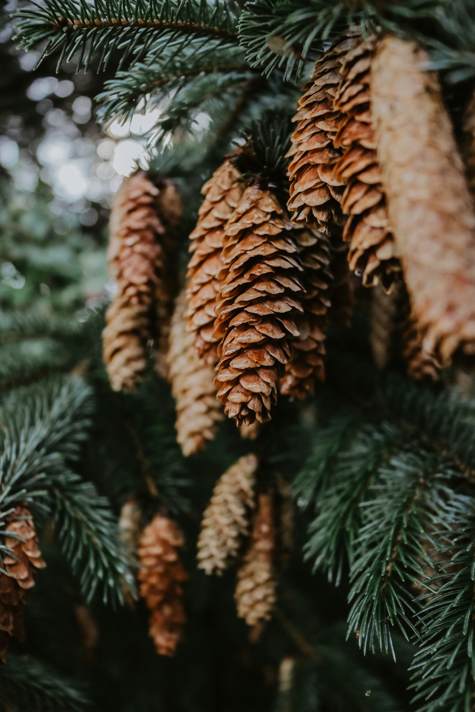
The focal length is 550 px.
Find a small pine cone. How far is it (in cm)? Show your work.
Position in the image: (363, 172)
Edge pixels: (350, 32), (372, 285)
Size in the image = √((372 - 350)² + (285 - 32)²) = 254 px
Actual size ≈ 12.0 cm
Depth = focal length × actual size / size in the image = 550 × 12.0 / 254 = 26.0 cm
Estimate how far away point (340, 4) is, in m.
0.260
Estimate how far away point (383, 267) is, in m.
0.257
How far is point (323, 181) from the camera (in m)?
0.285
